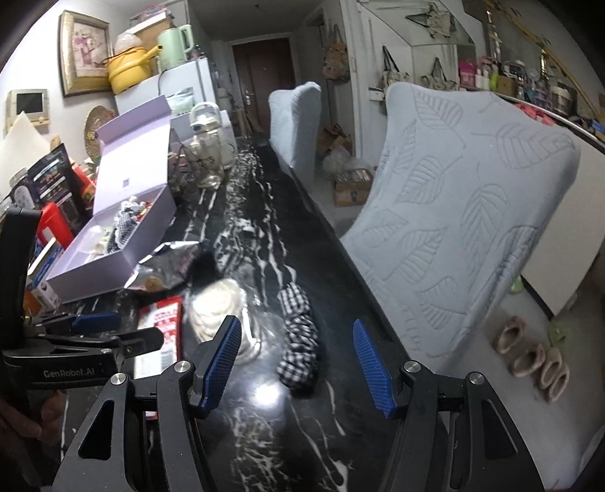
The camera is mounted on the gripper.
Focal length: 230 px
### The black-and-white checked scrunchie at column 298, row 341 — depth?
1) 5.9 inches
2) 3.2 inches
1)

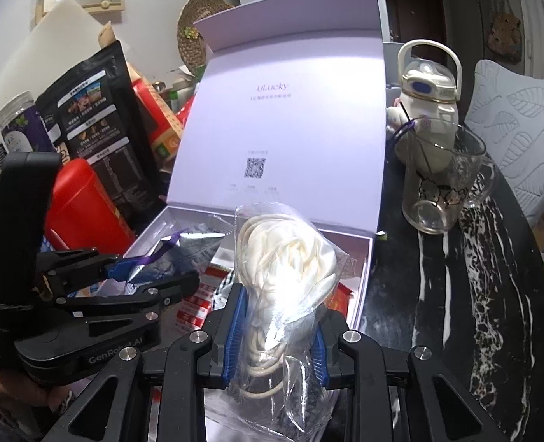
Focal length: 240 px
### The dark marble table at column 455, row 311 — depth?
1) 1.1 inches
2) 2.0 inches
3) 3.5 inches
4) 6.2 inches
4)

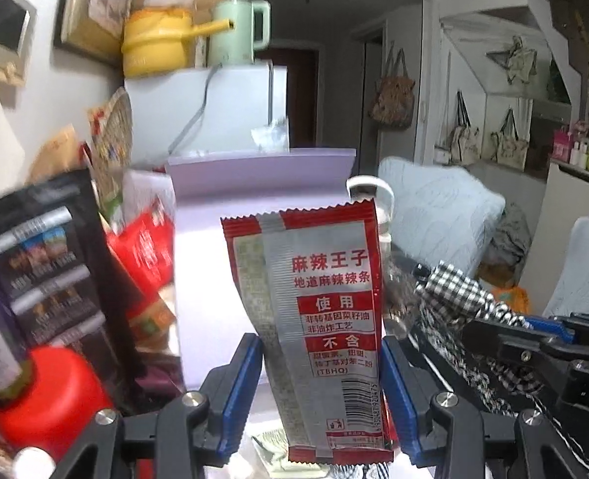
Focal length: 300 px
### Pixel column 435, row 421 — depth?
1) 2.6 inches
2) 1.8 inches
1)

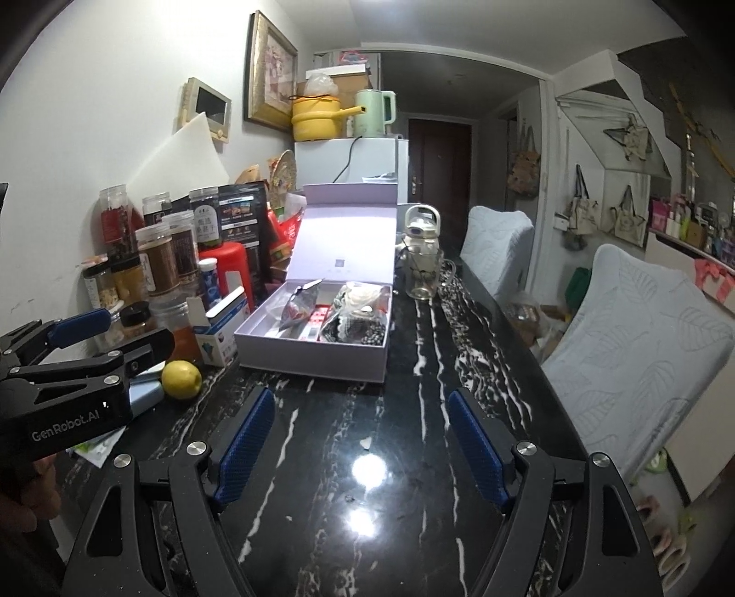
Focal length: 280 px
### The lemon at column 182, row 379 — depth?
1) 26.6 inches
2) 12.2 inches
2)

